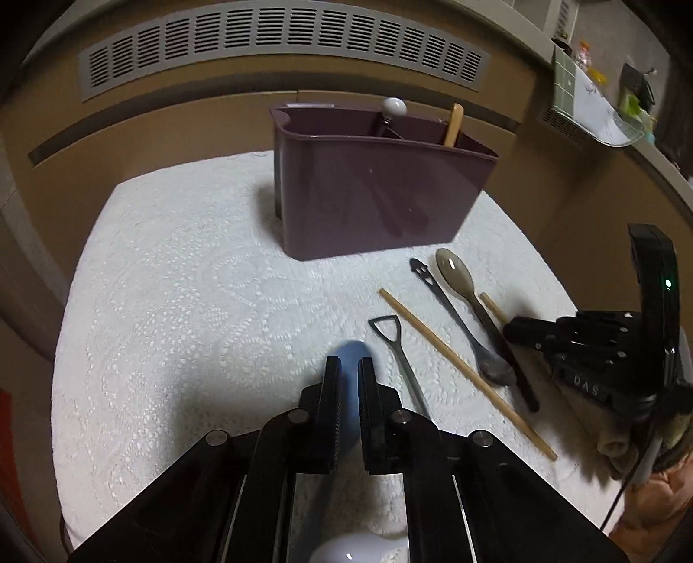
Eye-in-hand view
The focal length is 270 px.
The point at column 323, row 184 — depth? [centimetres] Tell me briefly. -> Maybe 16.1 centimeters.
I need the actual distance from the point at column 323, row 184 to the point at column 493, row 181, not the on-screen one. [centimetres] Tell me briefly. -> About 50.9 centimeters apart.
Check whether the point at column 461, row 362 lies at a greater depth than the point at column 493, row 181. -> No.
